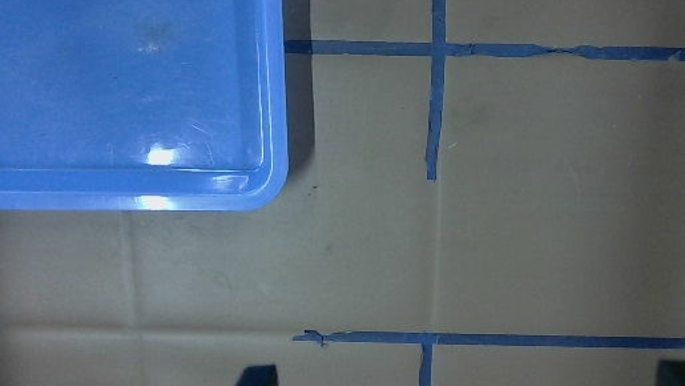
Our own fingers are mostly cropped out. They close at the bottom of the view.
Q: Distance and direction, both horizontal and vertical, from the gripper's aim to the blue tray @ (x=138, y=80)? A rough figure will do. Don't use digits.
A: twenty-three centimetres left, eight centimetres up
Q: For this image, determine the depth of the blue tray. A rough figure will do. Don't use digits.
A: forty-seven centimetres
